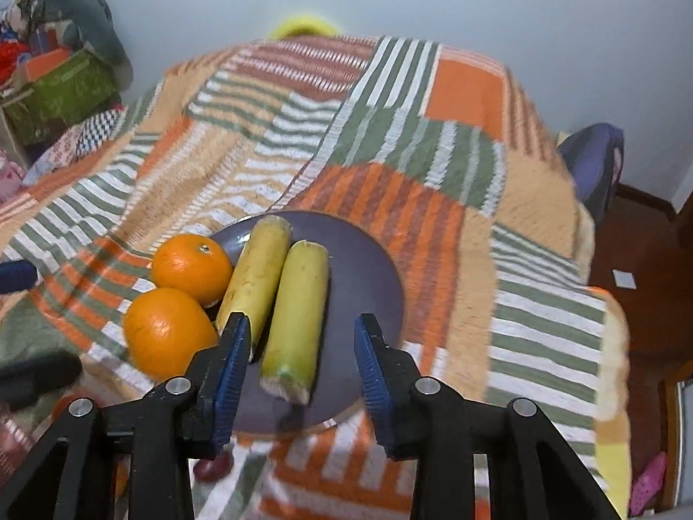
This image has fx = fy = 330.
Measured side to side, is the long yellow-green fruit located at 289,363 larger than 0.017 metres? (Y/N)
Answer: Y
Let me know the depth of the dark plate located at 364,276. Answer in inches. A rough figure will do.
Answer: Close to 10 inches.
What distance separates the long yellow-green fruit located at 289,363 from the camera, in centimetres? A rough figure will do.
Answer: 19 centimetres from the camera.
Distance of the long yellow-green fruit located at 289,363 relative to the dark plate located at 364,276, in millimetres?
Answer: approx 92 millimetres
